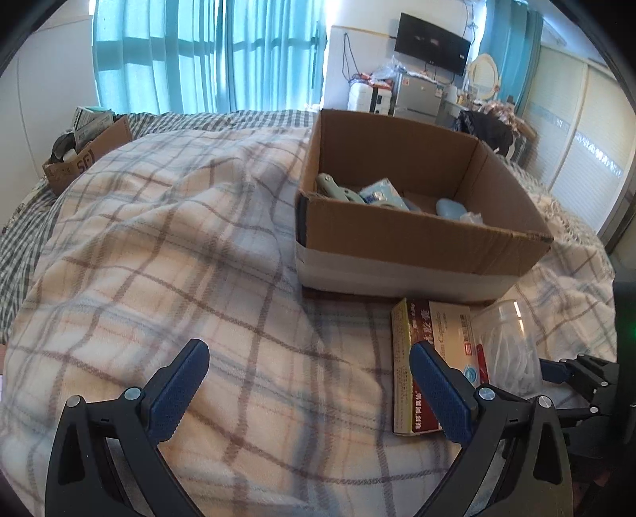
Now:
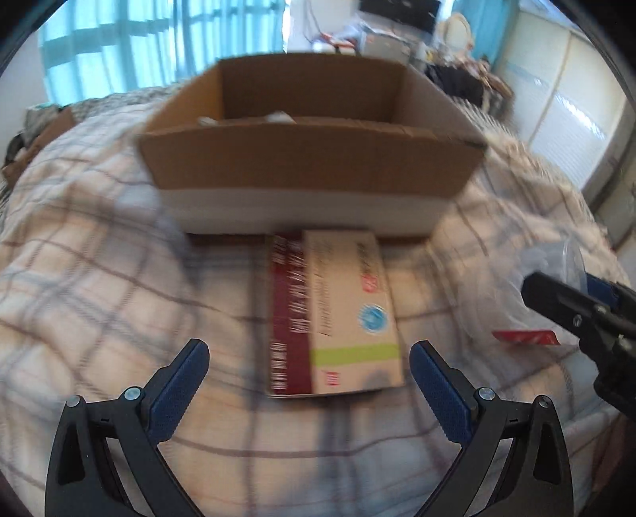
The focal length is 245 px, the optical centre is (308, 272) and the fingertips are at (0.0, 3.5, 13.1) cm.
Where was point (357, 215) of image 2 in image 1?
[455, 287]
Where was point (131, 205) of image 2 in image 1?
[251, 251]
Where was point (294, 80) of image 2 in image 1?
[384, 145]
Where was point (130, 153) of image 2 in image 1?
[229, 189]
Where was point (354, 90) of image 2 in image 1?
[433, 159]
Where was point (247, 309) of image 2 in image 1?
[373, 362]
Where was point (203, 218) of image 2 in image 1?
[332, 278]
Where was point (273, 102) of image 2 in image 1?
[363, 163]
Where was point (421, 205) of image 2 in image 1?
[500, 281]
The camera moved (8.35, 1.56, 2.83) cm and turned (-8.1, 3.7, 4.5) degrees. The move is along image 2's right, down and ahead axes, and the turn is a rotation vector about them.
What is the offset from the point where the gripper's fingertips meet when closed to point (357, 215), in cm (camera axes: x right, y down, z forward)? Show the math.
In image 1: (455, 287)
Lens distortion: too large to triangulate
Depth ≈ 15.5 cm
Right of the camera = (x - centre x) × depth / focal length = (357 - 308) × 15.5 / 245 = 3.1 cm
Down from the camera = (y - centre y) × depth / focal length = (215 - 272) × 15.5 / 245 = -3.6 cm
Offset = (right, down, depth) - fingertips = (3.1, -3.6, 15.5) - (0.0, 3.5, 13.1) = (3.1, -7.1, 2.4) cm
Between the fingers? no
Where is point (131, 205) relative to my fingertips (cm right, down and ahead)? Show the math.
In image 1: (251, 251)
Lens distortion: too large to triangulate
Depth ≈ 15.6 cm
Right of the camera ≈ -14.4 cm
Down from the camera ≈ -5.4 cm
Offset = (right, down, depth) - fingertips = (-14.4, -5.4, 15.6) - (0.0, 3.5, 13.1) = (-14.4, -8.9, 2.5) cm
Between the fingers? no
